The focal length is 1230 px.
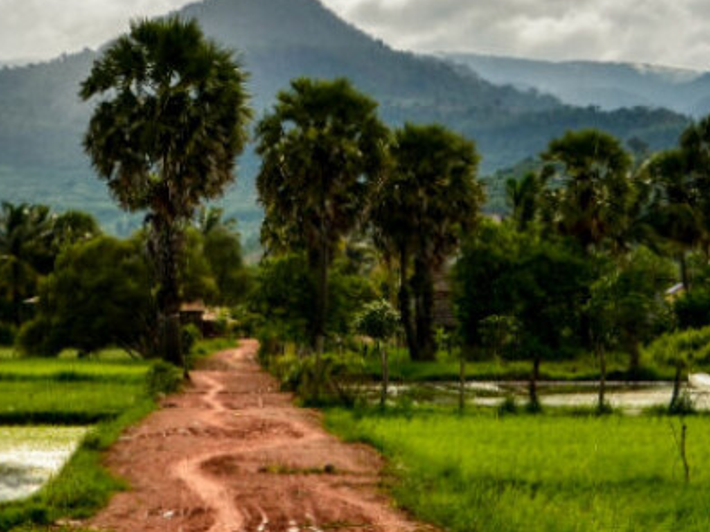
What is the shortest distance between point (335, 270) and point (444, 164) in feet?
26.9

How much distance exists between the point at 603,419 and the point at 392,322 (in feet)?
51.4

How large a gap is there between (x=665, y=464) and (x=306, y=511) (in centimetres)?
762

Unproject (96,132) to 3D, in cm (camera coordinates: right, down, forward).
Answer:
(-1020, -530, 4768)

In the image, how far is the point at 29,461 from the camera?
71.0ft

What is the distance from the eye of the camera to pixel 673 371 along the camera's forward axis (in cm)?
4932

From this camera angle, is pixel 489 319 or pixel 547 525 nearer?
pixel 547 525

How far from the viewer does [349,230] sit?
53.9 meters

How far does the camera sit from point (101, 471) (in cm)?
1935

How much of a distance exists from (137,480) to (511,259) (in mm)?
33868

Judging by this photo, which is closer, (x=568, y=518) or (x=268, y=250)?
(x=568, y=518)

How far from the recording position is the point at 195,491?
18.0 m

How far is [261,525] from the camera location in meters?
15.3

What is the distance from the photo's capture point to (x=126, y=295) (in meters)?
52.9

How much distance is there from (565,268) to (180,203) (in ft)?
50.7

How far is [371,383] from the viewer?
43.9m

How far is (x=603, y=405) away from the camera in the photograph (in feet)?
105

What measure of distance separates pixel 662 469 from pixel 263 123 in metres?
33.3

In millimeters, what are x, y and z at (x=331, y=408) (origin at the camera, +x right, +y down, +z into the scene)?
(-645, 3688, 32096)

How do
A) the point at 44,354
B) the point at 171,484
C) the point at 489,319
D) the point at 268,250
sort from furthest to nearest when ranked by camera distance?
1. the point at 268,250
2. the point at 44,354
3. the point at 489,319
4. the point at 171,484

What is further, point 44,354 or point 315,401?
point 44,354

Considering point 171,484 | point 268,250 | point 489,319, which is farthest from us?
point 268,250

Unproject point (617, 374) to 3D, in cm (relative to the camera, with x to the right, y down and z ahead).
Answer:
(979, 412, 4890)
